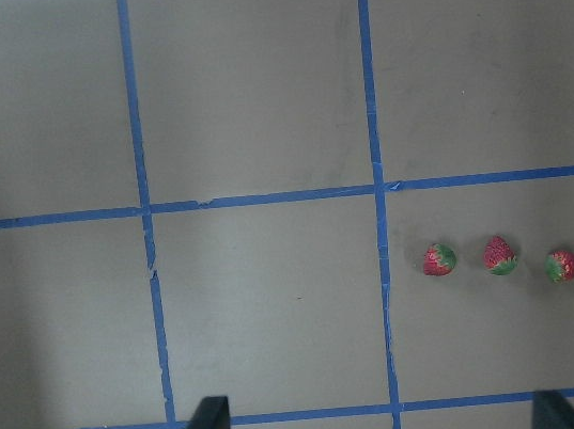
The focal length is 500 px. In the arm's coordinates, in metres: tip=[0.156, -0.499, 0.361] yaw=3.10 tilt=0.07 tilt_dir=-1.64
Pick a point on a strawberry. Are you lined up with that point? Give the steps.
Strawberry: at (499, 256)
Spot straight below the gripper: (355, 270)
Offset right in the picture ≈ 0.144 m
Offset up in the picture ≈ 0.014 m
Picture right, in the arm's axes = (cos(yaw), sin(yaw)) = (cos(3.10), sin(3.10)) = (-0.999, 0.042)
Picture up, in the arm's axes = (-sin(yaw), cos(yaw)) = (-0.042, -0.999)
Move = offset right * picture right + offset up * picture up = 0.144 * (-0.999, 0.042) + 0.014 * (-0.042, -0.999) = (-0.144, -0.008) m
Goal = tip + move = (0.156, -0.499) + (-0.144, -0.008) = (0.012, -0.507) m
Length of the move = sqrt((-0.144)^2 + (-0.008)^2) = 0.144 m
Lined up (within 0.02 m)? 0.144 >= 0.02, so no
